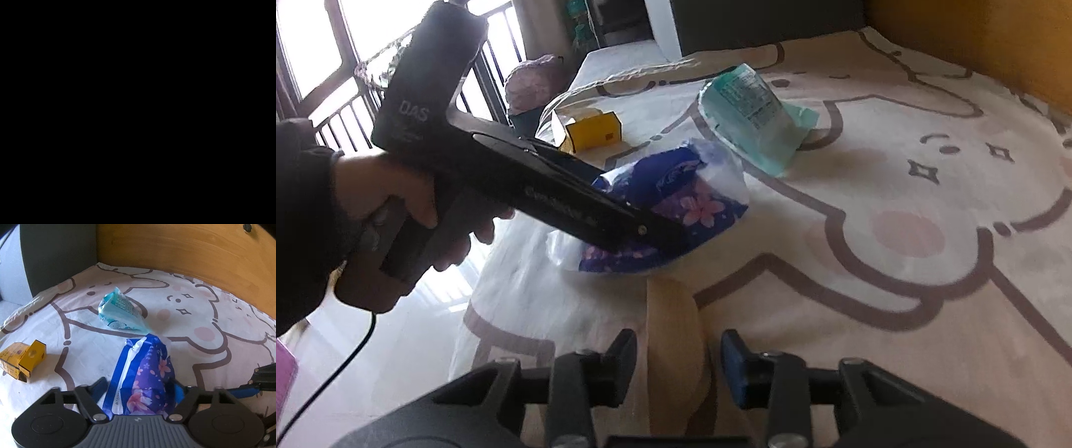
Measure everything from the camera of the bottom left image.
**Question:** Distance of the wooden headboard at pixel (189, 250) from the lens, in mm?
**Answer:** 332 mm

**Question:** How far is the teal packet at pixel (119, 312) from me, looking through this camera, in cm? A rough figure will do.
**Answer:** 18 cm

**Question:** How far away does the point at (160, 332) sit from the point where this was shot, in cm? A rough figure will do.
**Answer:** 23 cm

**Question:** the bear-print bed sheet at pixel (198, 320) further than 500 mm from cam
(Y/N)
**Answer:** N

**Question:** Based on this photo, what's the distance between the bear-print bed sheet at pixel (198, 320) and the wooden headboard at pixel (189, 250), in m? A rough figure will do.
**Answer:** 0.31 m

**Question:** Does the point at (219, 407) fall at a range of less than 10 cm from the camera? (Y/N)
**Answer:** Y

